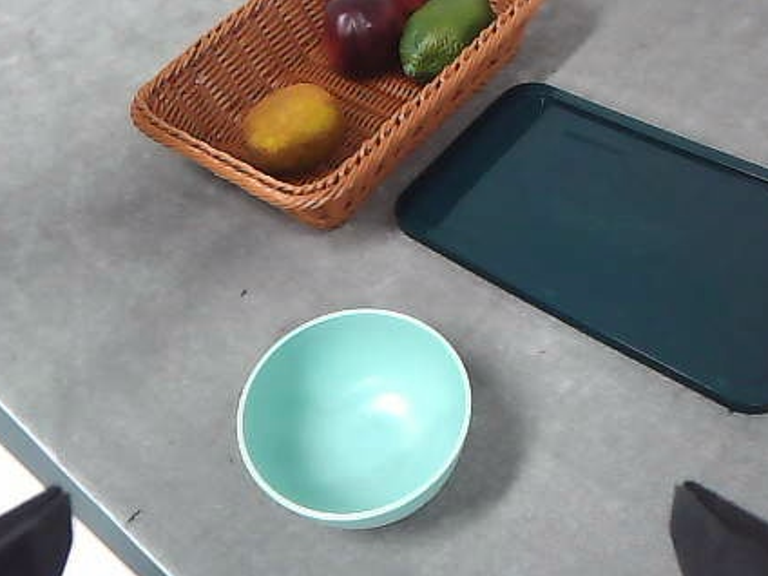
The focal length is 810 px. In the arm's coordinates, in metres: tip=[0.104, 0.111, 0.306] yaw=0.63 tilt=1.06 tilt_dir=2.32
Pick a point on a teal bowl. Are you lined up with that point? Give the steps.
Teal bowl: pixel (354, 415)
Spot straight below the gripper: below the image
Error right in the image: about -0.067 m
Error up in the image: about 0.191 m
Image right, in the arm's axes = (cos(yaw), sin(yaw)) = (cos(0.63), sin(0.63)) = (0.808, 0.589)
Image up, in the arm's axes = (-sin(yaw), cos(yaw)) = (-0.589, 0.808)
Move = error right * image right + error up * image up = -0.067 * (0.808, 0.589) + 0.191 * (-0.589, 0.808) = (-0.167, 0.115) m
Goal = tip + move = (0.104, 0.111) + (-0.167, 0.115) = (-0.063, 0.226) m
Distance to move = sqrt((-0.167)^2 + 0.115^2) = 0.203 m
Lined up (within 0.02 m)? 0.203 >= 0.02, so no
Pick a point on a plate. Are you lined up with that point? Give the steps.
Plate: pixel (645, 238)
Spot straight below the gripper: below the image
Error right in the image: about 0.114 m
Error up in the image: about 0.298 m
Image right, in the arm's axes = (cos(yaw), sin(yaw)) = (cos(0.63), sin(0.63)) = (0.808, 0.589)
Image up, in the arm's axes = (-sin(yaw), cos(yaw)) = (-0.589, 0.808)
Move = error right * image right + error up * image up = 0.114 * (0.808, 0.589) + 0.298 * (-0.589, 0.808) = (-0.083, 0.308) m
Goal = tip + move = (0.104, 0.111) + (-0.083, 0.308) = (0.021, 0.419) m
Distance to move = sqrt((-0.083)^2 + 0.308^2) = 0.319 m
Lined up (within 0.02 m)? 0.319 >= 0.02, so no
